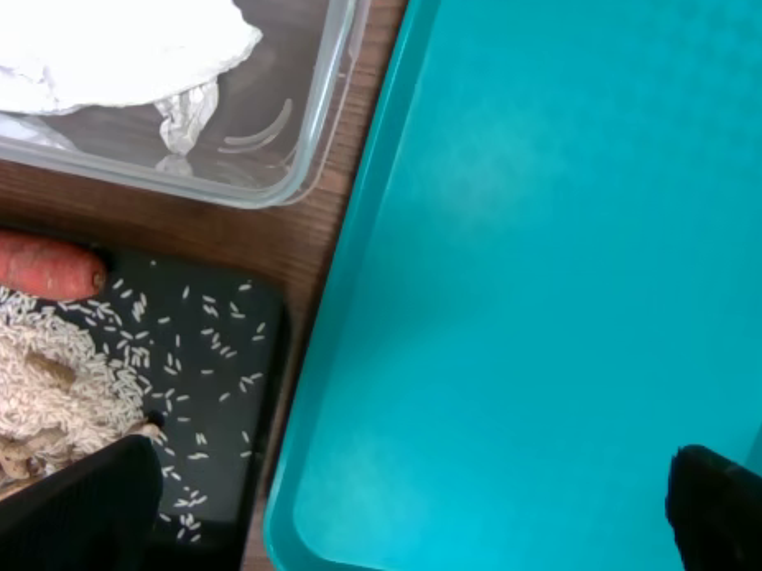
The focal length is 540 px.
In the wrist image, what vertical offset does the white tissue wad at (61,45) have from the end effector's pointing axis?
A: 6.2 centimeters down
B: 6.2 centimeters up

B

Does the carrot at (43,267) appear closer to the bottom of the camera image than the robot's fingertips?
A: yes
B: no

B

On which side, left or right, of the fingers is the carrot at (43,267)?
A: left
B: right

A

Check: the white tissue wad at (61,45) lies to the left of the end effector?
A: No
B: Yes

B

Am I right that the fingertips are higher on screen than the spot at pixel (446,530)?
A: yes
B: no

A

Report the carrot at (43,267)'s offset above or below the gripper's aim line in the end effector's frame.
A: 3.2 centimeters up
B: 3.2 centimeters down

B

